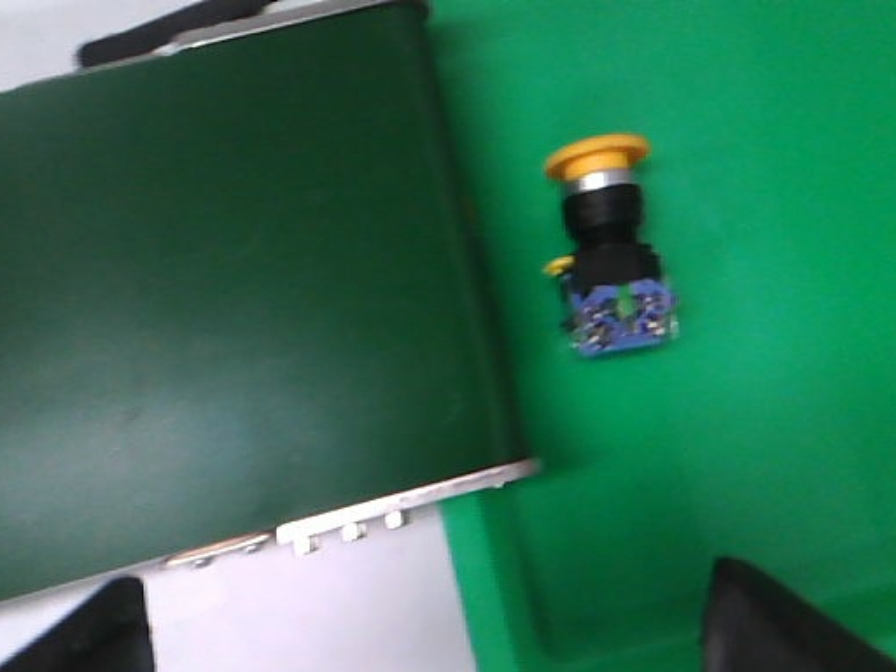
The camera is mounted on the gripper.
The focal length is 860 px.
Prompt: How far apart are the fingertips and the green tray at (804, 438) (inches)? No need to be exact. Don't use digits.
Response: ten inches

